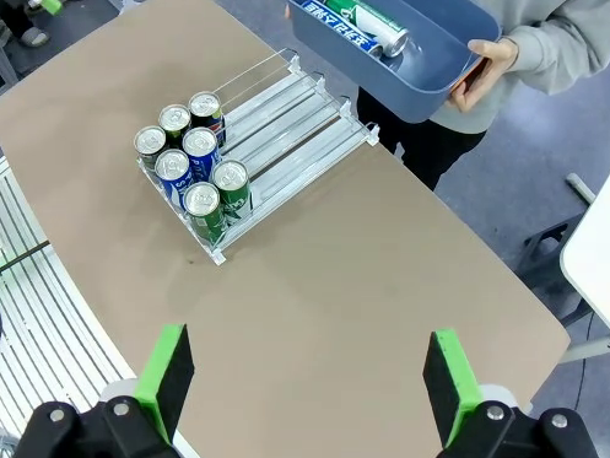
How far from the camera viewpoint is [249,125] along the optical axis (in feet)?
2.661

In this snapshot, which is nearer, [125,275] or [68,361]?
[125,275]

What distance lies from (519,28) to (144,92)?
710 millimetres

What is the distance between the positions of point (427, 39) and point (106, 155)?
614 millimetres

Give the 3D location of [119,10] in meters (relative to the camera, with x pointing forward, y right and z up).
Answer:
(2.033, -1.002, 1.174)

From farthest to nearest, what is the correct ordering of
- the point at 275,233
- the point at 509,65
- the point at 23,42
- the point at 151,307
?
the point at 23,42, the point at 275,233, the point at 151,307, the point at 509,65

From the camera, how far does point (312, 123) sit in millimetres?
820

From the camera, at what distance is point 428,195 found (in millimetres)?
782

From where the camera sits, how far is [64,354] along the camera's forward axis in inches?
30.08

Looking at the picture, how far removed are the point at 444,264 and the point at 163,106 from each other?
612mm

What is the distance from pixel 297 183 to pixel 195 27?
1.518ft

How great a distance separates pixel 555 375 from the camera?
1556 millimetres

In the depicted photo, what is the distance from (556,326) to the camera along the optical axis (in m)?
0.705

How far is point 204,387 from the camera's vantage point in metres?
0.645

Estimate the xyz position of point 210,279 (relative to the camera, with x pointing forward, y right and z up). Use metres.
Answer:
(0.707, -0.154, -0.083)

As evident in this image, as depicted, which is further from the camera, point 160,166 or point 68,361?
point 68,361

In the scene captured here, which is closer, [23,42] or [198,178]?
[198,178]

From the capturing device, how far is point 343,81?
1.977 meters

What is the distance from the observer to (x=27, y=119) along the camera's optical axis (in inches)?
31.51

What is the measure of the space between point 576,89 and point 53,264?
2596 mm

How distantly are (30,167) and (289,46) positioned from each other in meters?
1.556

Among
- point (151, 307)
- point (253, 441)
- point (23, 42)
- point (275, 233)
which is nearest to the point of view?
point (253, 441)

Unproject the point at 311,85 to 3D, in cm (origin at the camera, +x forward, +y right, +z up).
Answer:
(85.2, 1.3, 28.7)
